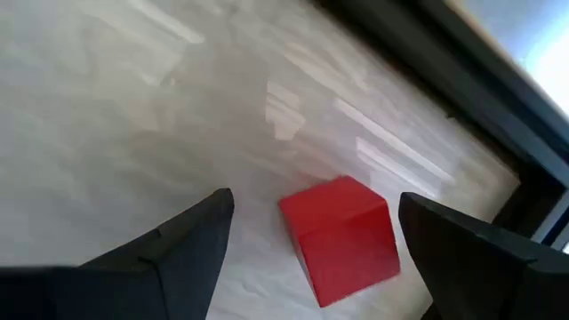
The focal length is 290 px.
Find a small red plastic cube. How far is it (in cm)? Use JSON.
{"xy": [342, 237], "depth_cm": 8.6}
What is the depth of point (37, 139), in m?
0.090
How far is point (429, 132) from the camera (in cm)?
11.9
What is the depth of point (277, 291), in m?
0.121
